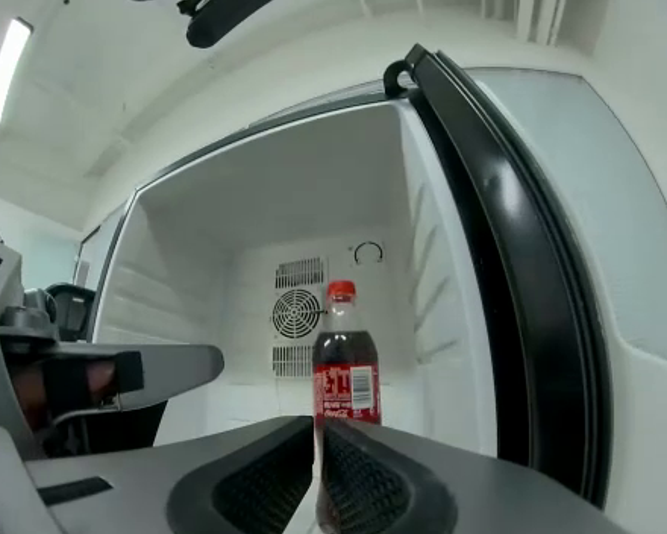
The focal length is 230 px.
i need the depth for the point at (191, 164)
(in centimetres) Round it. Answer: 26
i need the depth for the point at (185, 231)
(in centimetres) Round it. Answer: 34
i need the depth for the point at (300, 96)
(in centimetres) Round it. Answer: 135
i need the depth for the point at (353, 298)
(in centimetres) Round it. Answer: 23
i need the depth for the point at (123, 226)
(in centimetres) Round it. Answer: 25
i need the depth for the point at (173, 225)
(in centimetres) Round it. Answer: 32
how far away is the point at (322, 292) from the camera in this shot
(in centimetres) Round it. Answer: 37
